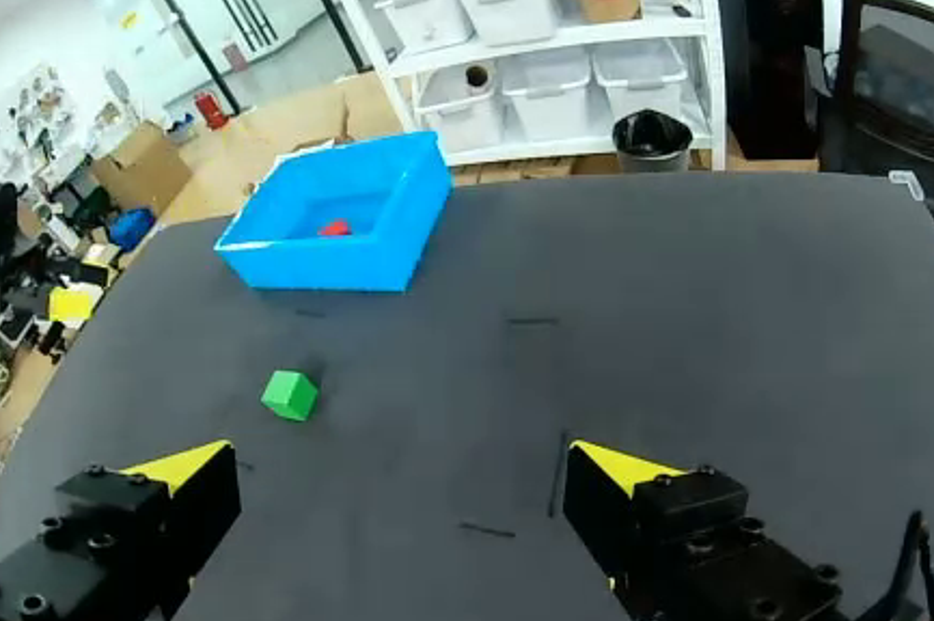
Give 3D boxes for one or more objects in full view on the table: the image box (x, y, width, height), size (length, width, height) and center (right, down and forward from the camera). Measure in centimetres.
- green cube: [261, 371, 58, 52], [3.4, 3.2, 2.7], [-14.2, 7.4, 35.2] cm

